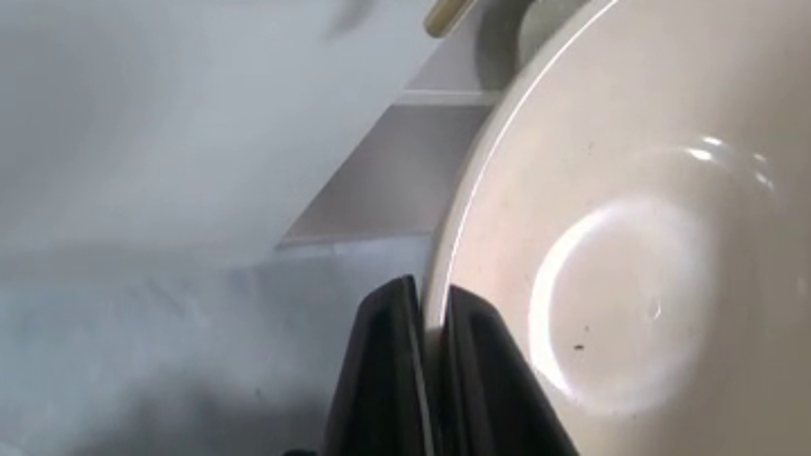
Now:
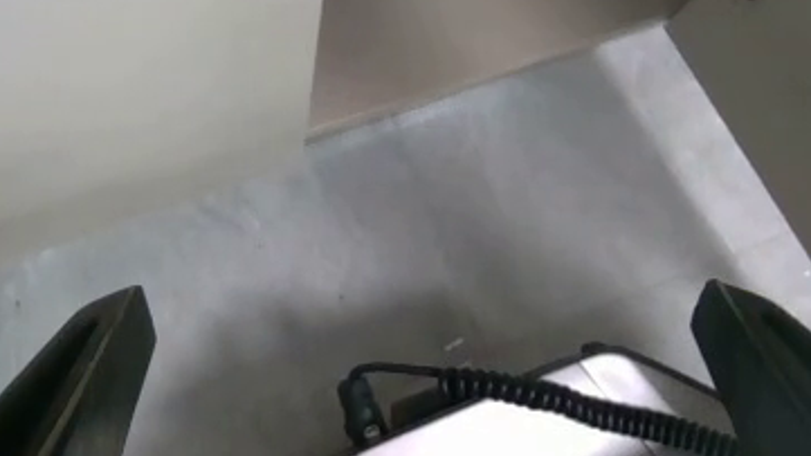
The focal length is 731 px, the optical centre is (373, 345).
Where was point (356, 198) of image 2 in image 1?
[287, 306]
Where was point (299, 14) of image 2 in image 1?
[330, 158]
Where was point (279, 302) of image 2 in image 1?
[202, 383]
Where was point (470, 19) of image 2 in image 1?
[420, 184]
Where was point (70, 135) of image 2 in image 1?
[106, 201]
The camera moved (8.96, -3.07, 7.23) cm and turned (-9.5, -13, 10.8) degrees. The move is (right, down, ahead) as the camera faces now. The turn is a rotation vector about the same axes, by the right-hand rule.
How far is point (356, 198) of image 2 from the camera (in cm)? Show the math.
Match in image 1: (287, 306)
Lens distortion: small
Without the rotation = (287, 306) rotated by (9.5, 13, -10.8) degrees = (435, 184)
Disparity in x = 435 - 356 = 79 px
Pixels from centre = 435 - 373 = 62 px
Depth = (focal length * move right - pixels from centre * move ahead) / disparity = (731 * 8.96 - 62 * 7.23) / 79 = (6549.76 - 448.26) / 79 = 6101.5 / 79 = 77.2 cm
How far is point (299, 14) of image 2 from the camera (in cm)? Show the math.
Match in image 1: (330, 158)
Lens distortion: small
Without the rotation = (330, 158) rotated by (9.5, 13, -10.8) degrees = (450, 16)
Disparity in x = 450 - 299 = 151 px
Pixels from centre = 450 - 373 = 77 px
Depth = (focal length * move right - pixels from centre * move ahead) / disparity = (731 * 8.96 - 77 * 7.23) / 151 = (6549.76 - 556.71) / 151 = 5993.05 / 151 = 39.7 cm
